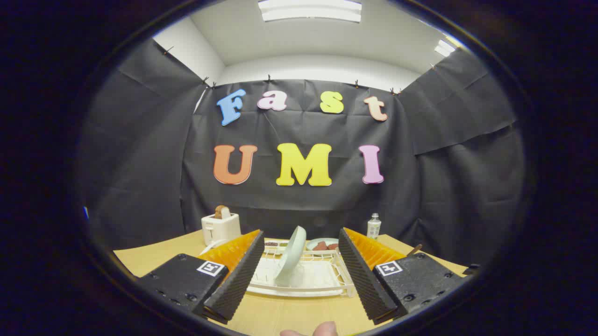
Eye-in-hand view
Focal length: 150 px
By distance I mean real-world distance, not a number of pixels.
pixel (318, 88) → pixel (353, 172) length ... 84.2 cm
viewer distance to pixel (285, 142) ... 97.5 cm
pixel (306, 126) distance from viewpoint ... 100.6 cm
